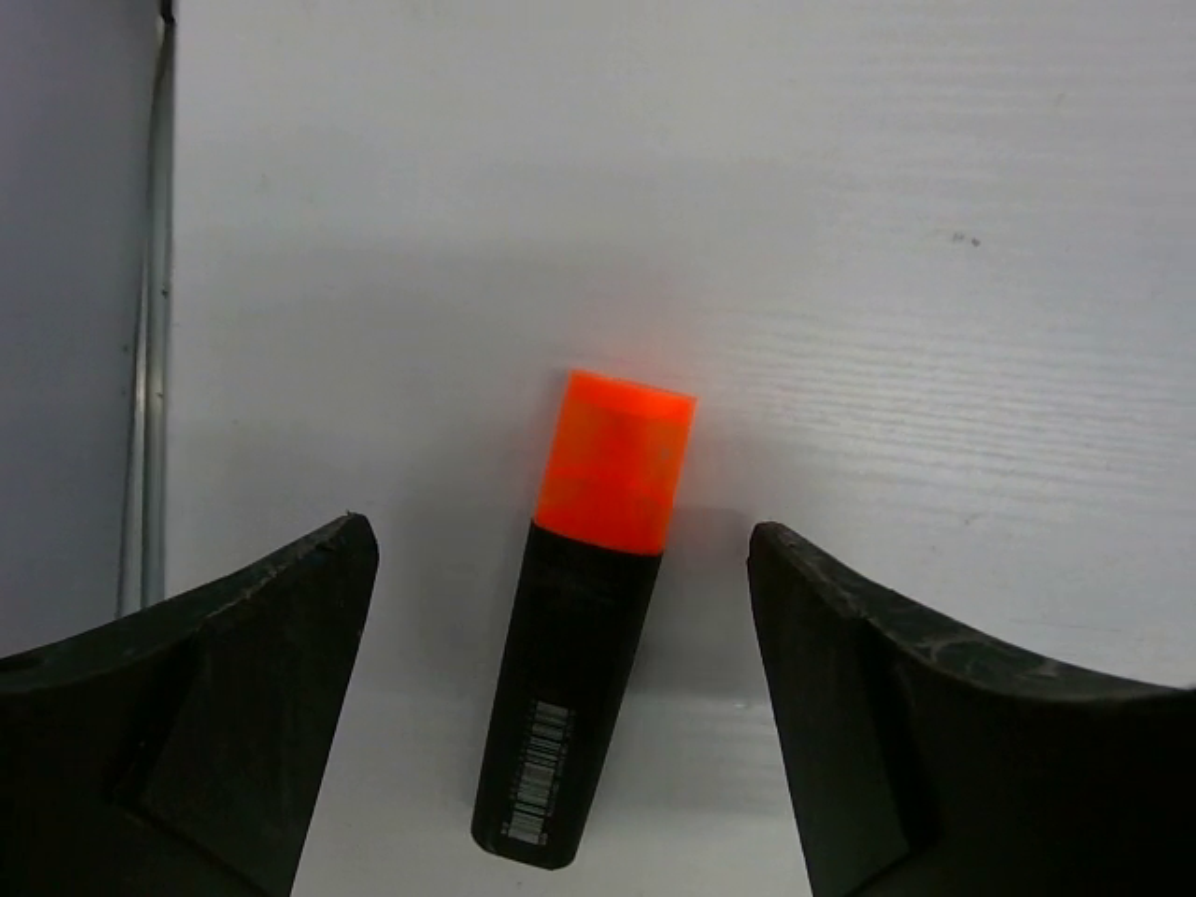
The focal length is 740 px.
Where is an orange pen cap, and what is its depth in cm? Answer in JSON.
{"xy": [617, 462], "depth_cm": 13.9}
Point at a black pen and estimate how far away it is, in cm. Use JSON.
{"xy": [561, 720], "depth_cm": 14.8}
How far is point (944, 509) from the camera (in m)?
0.148
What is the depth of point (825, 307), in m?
0.147
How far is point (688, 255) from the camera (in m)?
0.149
